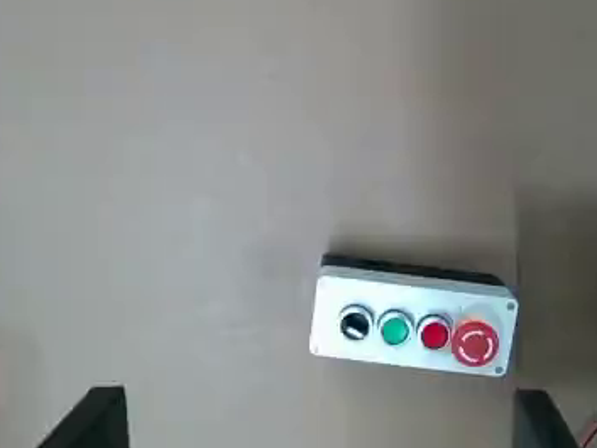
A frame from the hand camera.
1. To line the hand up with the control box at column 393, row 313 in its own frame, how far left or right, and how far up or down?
Move the gripper 3.0 centimetres right and 10.3 centimetres down.
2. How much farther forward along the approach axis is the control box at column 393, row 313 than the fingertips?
That'd be 38.0 centimetres.
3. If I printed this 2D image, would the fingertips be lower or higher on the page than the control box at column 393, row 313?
In the 2D image, the fingertips appear lower than the control box at column 393, row 313.
